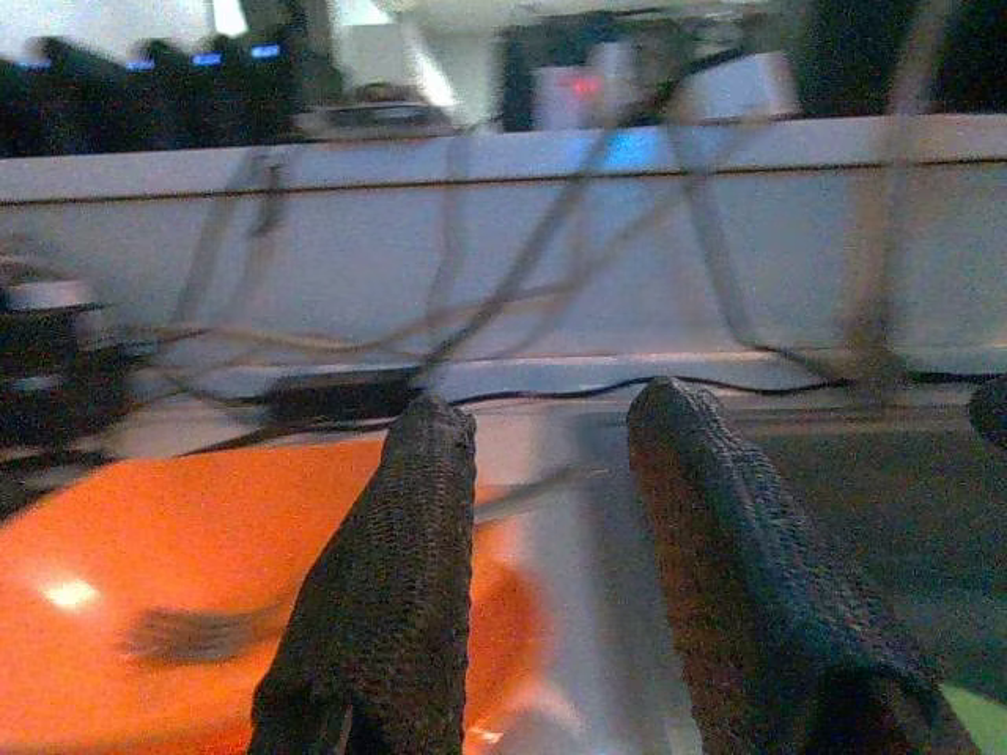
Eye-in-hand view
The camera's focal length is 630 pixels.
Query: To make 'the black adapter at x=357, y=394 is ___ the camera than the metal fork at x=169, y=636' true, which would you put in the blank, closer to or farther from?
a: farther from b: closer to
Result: a
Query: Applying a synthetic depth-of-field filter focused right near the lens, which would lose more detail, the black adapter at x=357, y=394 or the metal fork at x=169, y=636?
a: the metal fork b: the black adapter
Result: b
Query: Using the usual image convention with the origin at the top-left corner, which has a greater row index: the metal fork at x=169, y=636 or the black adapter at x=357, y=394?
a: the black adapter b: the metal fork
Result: b
